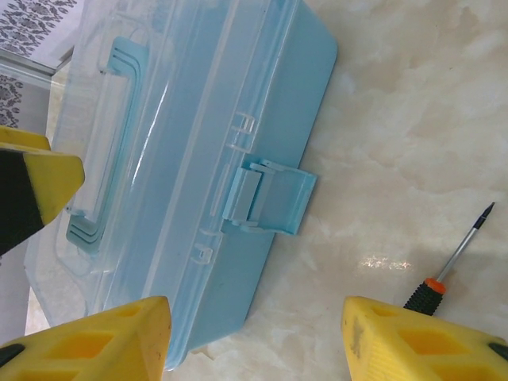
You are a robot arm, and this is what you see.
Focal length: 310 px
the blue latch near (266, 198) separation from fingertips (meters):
0.112
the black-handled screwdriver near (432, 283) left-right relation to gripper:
right
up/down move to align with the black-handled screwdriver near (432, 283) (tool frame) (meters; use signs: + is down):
0.045
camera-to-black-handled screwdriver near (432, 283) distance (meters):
0.169
